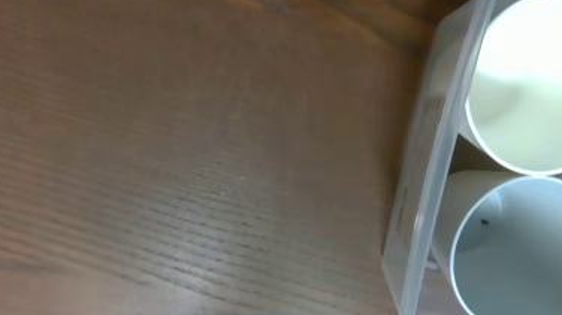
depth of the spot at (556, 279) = 235 mm
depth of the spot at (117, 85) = 292 mm
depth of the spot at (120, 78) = 292 mm
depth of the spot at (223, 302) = 311 mm
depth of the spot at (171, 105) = 294 mm
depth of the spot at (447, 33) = 262 mm
